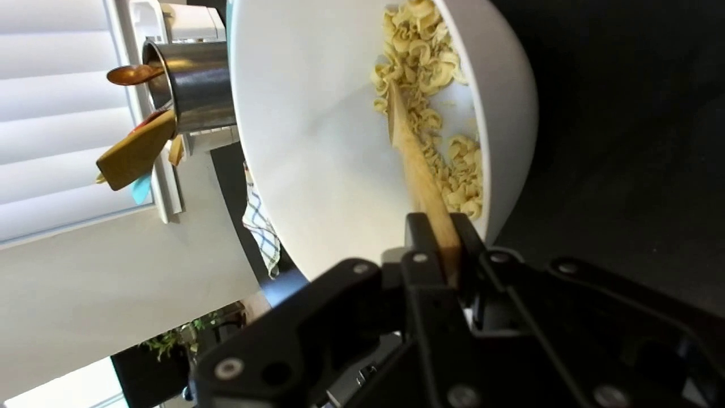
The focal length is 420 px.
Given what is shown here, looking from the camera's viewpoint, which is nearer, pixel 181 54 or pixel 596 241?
pixel 596 241

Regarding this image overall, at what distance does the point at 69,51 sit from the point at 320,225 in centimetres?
77.0

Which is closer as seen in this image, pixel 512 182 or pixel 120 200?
pixel 512 182

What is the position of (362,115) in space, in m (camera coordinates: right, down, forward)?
(-0.003, -0.094, 0.438)

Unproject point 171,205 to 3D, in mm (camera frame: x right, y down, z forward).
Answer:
(-483, 3, 1039)

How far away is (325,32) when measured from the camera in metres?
0.390

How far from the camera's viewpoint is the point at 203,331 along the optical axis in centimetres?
398.3

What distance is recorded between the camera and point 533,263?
0.374 m

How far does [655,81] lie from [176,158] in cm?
74.3

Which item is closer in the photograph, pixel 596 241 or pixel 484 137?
pixel 484 137

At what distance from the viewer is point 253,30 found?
0.368m

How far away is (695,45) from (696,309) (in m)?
0.213

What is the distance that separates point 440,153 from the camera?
413 millimetres

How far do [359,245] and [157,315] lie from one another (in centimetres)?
95.0

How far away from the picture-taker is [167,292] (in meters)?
1.113

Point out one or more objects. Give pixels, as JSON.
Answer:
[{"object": "wooden spoon", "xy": [421, 170]}]

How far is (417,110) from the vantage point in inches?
16.04

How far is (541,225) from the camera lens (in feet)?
1.171
